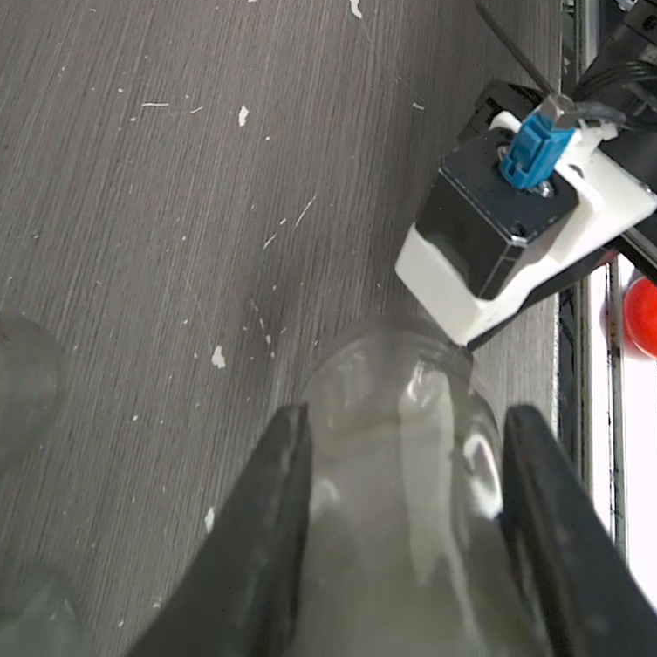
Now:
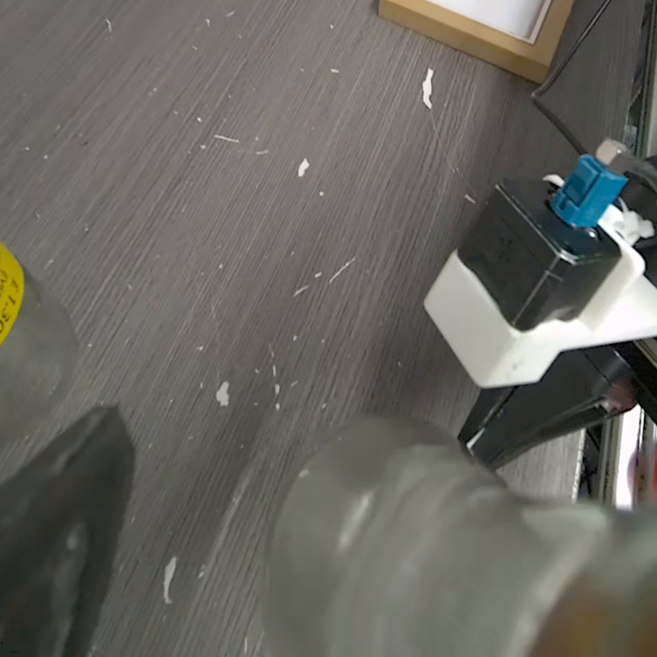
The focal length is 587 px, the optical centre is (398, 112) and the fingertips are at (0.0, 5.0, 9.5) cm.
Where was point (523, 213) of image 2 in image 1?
[471, 198]
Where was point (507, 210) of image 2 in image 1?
[454, 197]
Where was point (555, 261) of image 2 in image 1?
[507, 247]
